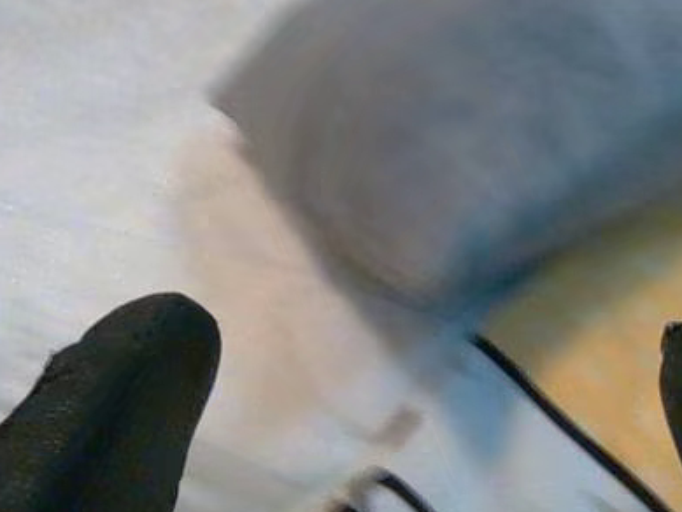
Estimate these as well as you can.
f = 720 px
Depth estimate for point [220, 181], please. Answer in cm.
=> 46.6
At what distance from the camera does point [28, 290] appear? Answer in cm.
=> 42.0
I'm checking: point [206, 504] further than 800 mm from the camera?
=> No
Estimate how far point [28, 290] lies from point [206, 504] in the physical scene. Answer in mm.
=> 174
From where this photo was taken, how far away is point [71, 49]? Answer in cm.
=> 64.4
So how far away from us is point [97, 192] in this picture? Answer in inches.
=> 18.8
